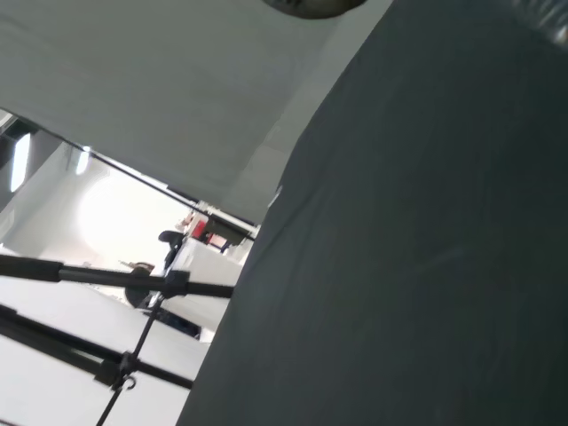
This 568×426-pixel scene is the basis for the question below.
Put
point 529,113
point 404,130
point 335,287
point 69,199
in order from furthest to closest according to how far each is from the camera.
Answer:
point 69,199 > point 404,130 > point 335,287 > point 529,113

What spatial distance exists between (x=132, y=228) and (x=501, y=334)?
8.776m

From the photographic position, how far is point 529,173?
20.9 centimetres

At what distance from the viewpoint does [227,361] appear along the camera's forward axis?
1.764 ft

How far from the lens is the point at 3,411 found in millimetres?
1835

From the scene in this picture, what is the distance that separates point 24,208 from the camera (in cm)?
829.1

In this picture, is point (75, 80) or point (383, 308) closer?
point (383, 308)

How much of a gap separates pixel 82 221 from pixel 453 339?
29.083 ft

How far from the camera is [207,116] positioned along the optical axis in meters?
2.080

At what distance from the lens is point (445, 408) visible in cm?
18.2

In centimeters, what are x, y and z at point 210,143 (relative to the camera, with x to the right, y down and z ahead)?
(-30.6, -28.7, 219.6)

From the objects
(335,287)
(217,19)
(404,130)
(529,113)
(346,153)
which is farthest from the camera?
(217,19)

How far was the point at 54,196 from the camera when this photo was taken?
8474 mm

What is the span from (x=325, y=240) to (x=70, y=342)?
0.652 meters

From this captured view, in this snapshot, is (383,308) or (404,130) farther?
(404,130)

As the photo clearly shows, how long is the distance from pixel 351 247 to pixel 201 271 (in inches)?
97.89

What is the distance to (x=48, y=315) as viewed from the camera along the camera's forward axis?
225.0 centimetres

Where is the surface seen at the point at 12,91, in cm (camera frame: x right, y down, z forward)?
(-103.6, -46.4, 207.5)

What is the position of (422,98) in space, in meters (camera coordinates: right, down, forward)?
(0.096, -0.082, 0.387)

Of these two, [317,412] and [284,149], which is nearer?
[317,412]

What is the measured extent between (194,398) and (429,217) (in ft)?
1.359

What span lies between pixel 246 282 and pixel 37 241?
27.491ft

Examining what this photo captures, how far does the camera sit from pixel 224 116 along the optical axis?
207.1 cm
